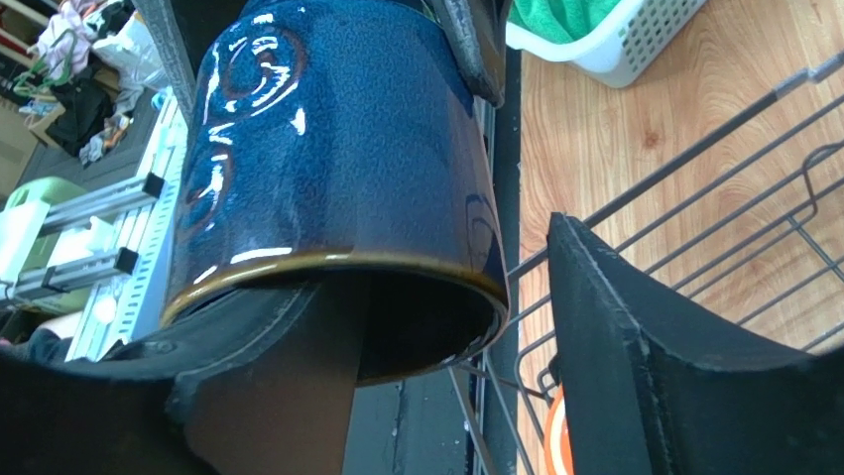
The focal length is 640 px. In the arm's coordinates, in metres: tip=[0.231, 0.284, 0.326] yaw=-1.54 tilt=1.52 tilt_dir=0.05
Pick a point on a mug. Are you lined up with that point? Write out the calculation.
Mug: at (331, 126)
Going straight down, the gripper lands at: (719, 461)
Error right in the picture ≈ 0.003 m
Error up in the picture ≈ -0.006 m, ignoring height (the point only appears above the landing spot because of the viewpoint)
Picture right, in the arm's axes = (cos(yaw), sin(yaw)) = (cos(-1.54), sin(-1.54)) = (0.031, -1.000)
Picture up, in the arm's axes = (-sin(yaw), cos(yaw)) = (1.000, 0.031)
Move = error right · picture right + error up · picture up = 0.003 · (0.031, -1.000) + (-0.006) · (1.000, 0.031) = (-0.006, -0.003) m
Goal = tip + move = (0.231, 0.284) + (-0.006, -0.003) = (0.225, 0.281) m
Distance to move = √((-0.006)² + (-0.003)²) = 0.007 m
Lined up (within 0.02 m)? 0.007 < 0.02, so yes
